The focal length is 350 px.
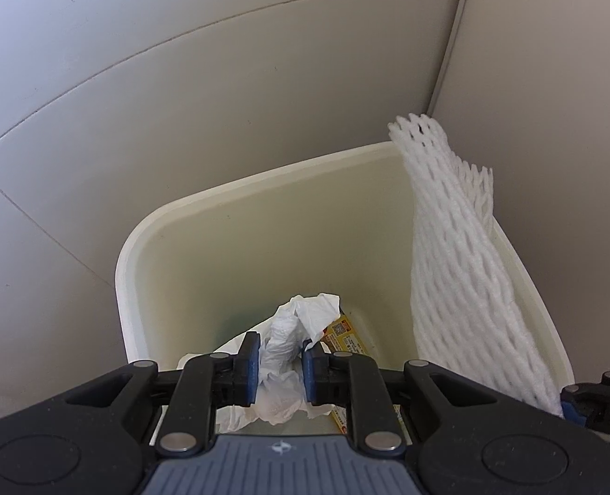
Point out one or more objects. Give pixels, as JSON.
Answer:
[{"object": "yellow wrapper", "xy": [344, 331]}, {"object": "cream plastic bin", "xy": [236, 194]}, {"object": "crumpled white tissue", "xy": [283, 339]}]

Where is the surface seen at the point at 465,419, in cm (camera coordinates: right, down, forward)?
(3.5, 3.6, 6.1)

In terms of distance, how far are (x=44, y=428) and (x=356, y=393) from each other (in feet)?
0.239

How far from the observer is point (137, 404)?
7.0cm

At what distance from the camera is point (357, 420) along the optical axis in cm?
6.7

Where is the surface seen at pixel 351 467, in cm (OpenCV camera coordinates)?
(0.9, 3.9, 5.1)

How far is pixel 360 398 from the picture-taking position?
0.076 meters

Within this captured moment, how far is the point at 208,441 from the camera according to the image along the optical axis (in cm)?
5.8

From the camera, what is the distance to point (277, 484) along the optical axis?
47 mm

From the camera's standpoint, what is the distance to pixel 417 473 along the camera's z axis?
0.049 metres

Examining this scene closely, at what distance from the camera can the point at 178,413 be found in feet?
0.213

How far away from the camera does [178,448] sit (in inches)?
2.08

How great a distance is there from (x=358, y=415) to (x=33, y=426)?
0.233 feet

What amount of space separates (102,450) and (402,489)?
0.178ft
